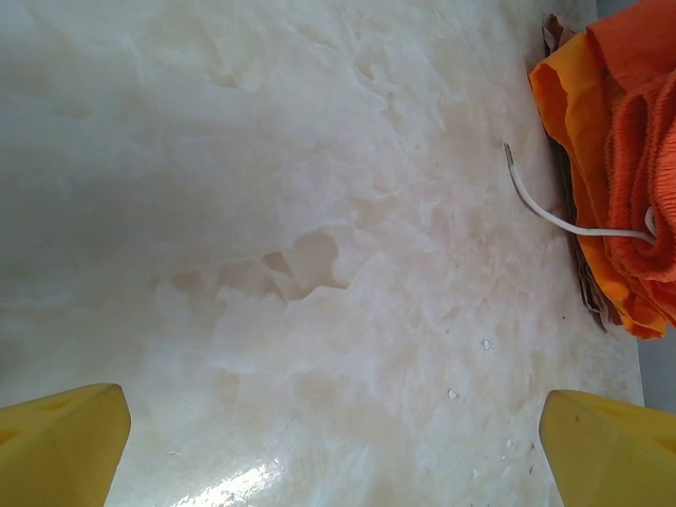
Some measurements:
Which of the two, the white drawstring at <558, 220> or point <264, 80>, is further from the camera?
white drawstring at <558, 220>
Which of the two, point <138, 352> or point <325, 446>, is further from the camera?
point <325, 446>
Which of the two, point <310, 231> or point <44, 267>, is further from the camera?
point <310, 231>
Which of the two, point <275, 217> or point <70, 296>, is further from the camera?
point <275, 217>
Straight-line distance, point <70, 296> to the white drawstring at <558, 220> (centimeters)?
36.6
